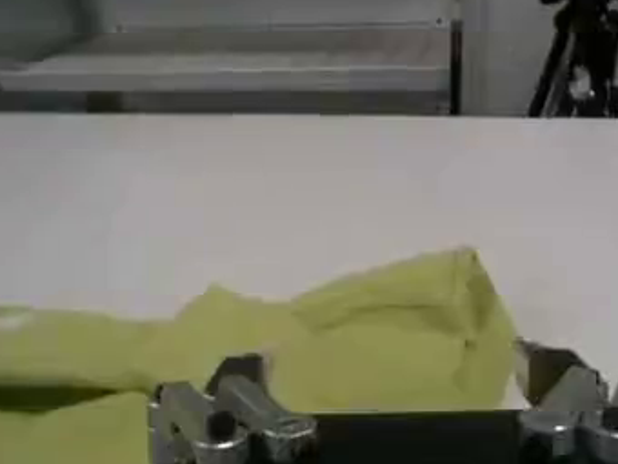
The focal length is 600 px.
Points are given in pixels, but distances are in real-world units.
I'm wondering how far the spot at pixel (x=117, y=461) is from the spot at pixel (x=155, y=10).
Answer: Approximately 1.428 m
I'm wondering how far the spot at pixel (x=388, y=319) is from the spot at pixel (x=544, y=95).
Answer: Approximately 1.120 m
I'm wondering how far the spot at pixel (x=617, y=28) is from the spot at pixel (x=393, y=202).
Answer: Approximately 0.708 m
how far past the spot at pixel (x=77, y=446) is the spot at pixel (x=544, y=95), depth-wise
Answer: Approximately 1.008 m
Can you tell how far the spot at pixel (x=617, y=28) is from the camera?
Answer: Approximately 0.912 m
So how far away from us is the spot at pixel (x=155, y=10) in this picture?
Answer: Approximately 1.503 m
